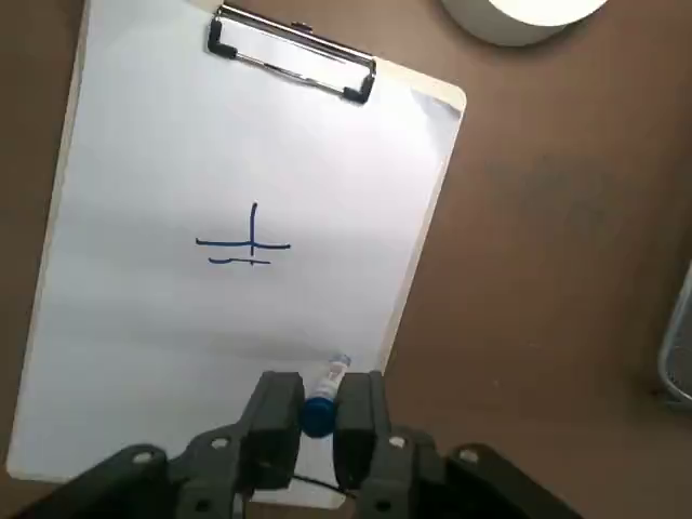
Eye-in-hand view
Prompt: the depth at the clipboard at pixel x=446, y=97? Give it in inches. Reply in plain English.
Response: The clipboard at pixel x=446, y=97 lies at roughly 10.4 inches from the camera.

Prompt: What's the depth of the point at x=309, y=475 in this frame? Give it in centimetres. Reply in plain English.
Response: From the viewpoint of this photo, the point at x=309, y=475 is 30.1 centimetres away.

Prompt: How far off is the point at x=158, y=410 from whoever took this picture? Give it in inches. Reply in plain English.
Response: Looking through the camera, the point at x=158, y=410 is about 10.7 inches away.

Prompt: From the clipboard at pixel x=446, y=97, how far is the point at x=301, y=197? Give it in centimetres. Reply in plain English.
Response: The segment joining the clipboard at pixel x=446, y=97 and the point at x=301, y=197 has a length of 11.1 centimetres.

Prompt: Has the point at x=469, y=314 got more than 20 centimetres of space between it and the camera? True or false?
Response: true

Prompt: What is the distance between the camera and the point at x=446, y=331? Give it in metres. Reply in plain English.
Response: The point at x=446, y=331 is at a depth of 0.298 metres.

